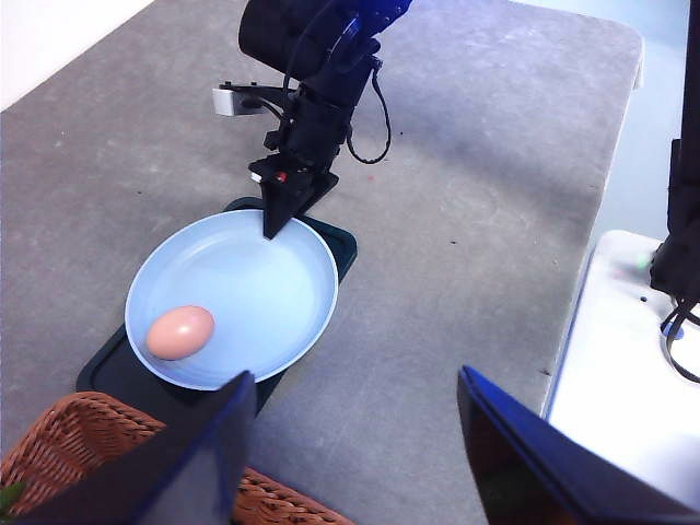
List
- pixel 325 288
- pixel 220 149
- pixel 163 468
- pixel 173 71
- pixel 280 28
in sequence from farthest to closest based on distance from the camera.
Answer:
pixel 173 71 > pixel 220 149 > pixel 325 288 > pixel 280 28 > pixel 163 468

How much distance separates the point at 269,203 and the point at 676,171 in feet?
1.217

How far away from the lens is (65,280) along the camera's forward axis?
1.747 ft

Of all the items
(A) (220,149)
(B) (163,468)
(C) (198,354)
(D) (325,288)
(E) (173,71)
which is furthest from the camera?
(E) (173,71)

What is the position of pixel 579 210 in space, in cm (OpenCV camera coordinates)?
(24.3, -5.8, 56.4)

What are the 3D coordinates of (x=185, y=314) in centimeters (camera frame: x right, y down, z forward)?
(-16.0, 4.7, 44.7)

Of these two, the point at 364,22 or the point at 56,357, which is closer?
the point at 364,22

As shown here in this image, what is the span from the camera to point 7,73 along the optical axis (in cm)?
70.4

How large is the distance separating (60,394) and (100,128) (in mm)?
389

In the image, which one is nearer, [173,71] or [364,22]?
[364,22]

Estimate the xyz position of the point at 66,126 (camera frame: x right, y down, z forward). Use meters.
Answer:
(-0.411, -0.187, 0.689)

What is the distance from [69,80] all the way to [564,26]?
0.772 metres

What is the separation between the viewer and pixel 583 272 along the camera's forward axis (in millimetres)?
519

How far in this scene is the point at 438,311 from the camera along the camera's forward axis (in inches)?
19.37

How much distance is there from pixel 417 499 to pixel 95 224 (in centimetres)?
46.0

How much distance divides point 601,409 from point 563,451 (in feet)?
1.286

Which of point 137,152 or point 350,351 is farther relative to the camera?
point 137,152

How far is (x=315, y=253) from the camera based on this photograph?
20.30 inches

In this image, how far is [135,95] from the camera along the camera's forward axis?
725 mm

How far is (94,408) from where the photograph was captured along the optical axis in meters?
0.380

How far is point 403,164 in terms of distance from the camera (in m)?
0.620

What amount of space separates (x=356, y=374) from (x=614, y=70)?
1.936 ft

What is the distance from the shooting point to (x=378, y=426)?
427mm
